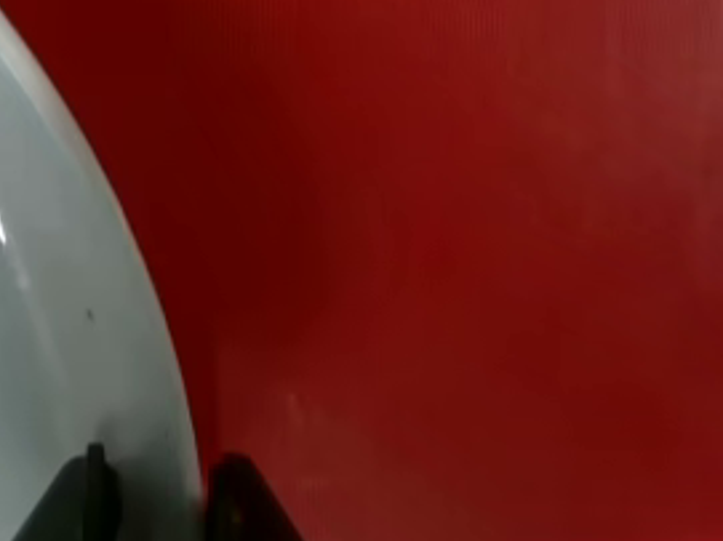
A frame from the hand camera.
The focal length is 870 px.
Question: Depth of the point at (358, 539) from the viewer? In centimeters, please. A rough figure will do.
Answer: Somewhere near 12cm.

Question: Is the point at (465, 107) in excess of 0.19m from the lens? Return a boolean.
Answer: false

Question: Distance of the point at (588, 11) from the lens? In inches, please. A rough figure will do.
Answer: That's 4in.

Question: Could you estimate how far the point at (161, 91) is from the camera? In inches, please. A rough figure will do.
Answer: Its depth is about 4in.

